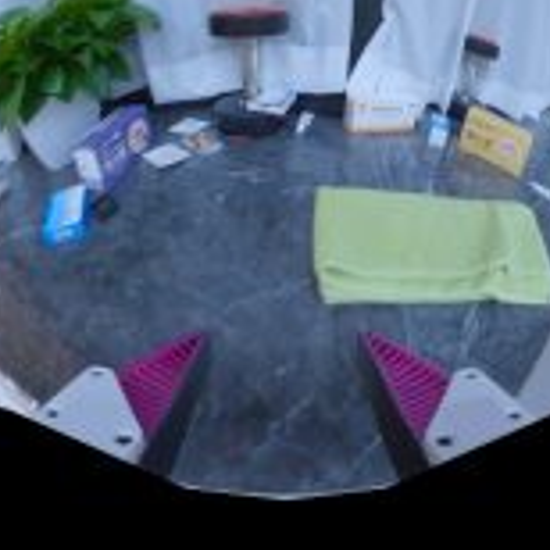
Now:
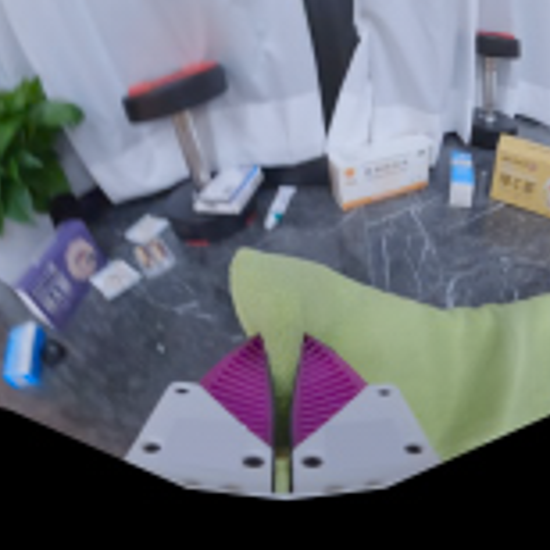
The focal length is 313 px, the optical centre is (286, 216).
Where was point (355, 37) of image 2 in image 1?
[380, 17]
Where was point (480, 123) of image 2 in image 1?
[457, 100]
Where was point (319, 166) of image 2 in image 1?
[338, 99]
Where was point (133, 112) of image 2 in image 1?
[218, 27]
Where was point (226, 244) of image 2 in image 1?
[264, 140]
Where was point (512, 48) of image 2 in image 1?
[492, 51]
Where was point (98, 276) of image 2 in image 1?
[149, 153]
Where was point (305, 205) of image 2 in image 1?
[323, 125]
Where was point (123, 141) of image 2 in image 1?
[186, 52]
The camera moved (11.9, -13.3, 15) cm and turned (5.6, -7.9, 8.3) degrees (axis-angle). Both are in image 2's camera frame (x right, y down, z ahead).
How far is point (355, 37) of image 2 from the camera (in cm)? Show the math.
In image 1: (380, 17)
Lens distortion: too large to triangulate
Estimated depth ≈ 43.0 cm
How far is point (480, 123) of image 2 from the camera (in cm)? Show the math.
In image 1: (457, 100)
Lens distortion: too large to triangulate
Estimated depth ≈ 58.8 cm
